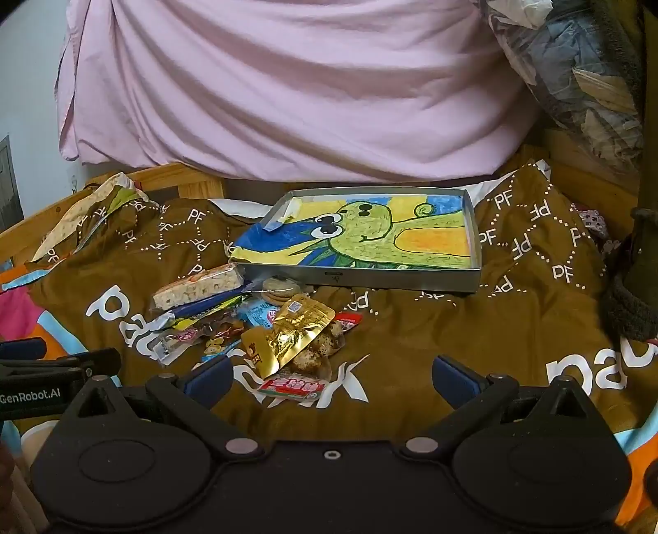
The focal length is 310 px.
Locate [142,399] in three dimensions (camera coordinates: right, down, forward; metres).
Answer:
(-0.055, 0.034, 0.072)

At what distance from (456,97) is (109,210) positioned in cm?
74.5

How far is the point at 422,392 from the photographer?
0.232 meters

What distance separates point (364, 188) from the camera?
58.0cm

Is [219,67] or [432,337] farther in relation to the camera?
[219,67]

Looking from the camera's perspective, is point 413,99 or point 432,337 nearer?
point 432,337

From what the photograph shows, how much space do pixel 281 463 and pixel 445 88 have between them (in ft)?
2.225

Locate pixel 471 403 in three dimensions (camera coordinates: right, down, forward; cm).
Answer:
(3.7, 3.2, 7.2)

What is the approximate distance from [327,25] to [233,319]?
0.603 metres

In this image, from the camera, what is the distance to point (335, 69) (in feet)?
1.622

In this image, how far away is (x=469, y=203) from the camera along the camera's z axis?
1.558ft

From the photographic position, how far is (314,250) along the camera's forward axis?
0.491 meters

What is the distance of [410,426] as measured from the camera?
21.0 centimetres

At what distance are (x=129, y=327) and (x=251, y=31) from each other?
1.964 feet

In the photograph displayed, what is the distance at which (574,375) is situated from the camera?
21.8 centimetres

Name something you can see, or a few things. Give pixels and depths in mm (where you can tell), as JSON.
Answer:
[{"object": "flat silver metal tray", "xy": [473, 242]}, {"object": "pink sheet", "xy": [288, 90], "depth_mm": 537}, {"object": "shiny gold foil pouch", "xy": [296, 333], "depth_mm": 324}]

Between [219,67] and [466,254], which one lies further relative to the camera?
[219,67]

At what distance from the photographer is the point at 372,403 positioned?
0.228 m
